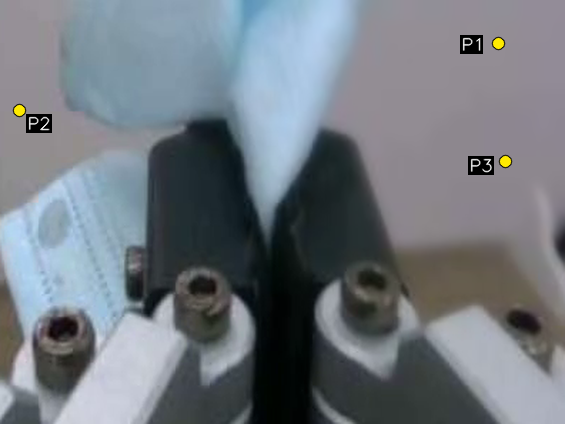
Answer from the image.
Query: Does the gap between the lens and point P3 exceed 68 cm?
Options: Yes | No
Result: Yes
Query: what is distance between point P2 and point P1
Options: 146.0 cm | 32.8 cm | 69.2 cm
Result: 69.2 cm
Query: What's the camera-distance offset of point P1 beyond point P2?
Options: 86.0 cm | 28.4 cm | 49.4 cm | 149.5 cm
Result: 28.4 cm
